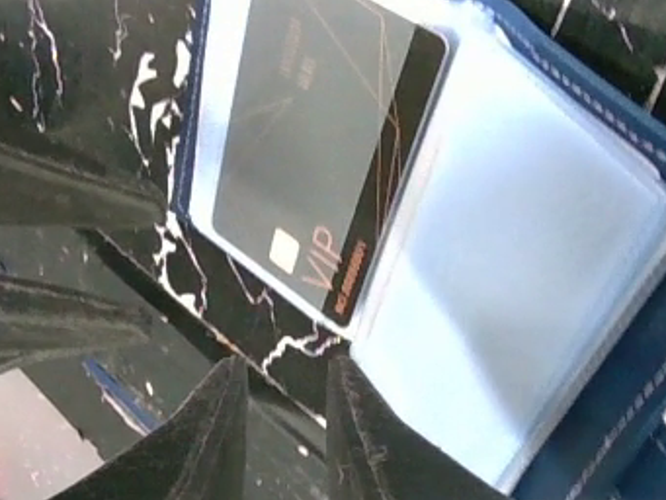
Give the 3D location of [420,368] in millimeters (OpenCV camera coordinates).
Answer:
(21, 29, 186)

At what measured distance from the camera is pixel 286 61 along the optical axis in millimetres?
189

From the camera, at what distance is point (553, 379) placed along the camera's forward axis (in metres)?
0.15

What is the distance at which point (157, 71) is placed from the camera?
238 millimetres

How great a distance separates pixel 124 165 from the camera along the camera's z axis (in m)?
0.27

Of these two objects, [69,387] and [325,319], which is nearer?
[325,319]

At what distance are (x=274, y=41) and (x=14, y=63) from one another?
15.2cm

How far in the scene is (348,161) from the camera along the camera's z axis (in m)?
0.19

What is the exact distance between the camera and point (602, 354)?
137 mm

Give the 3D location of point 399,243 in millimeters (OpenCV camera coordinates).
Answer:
(16, -2, 183)

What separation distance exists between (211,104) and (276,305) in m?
0.07

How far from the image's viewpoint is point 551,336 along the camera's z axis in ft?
0.48

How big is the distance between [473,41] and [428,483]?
0.316ft

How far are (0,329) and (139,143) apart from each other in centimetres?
11.6

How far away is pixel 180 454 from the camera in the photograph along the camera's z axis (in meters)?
0.09

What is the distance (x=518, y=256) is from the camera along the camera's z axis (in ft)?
0.50

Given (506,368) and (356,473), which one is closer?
(356,473)

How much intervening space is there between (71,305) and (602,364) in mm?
102

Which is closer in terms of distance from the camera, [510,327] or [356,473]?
[356,473]

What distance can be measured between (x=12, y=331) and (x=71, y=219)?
0.116 feet

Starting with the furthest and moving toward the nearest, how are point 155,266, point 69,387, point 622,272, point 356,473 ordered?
1. point 69,387
2. point 155,266
3. point 622,272
4. point 356,473

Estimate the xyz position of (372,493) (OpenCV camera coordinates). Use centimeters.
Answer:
(0.4, 2.6, 8.3)

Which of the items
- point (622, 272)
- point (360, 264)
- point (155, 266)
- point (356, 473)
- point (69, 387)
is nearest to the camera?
point (356, 473)
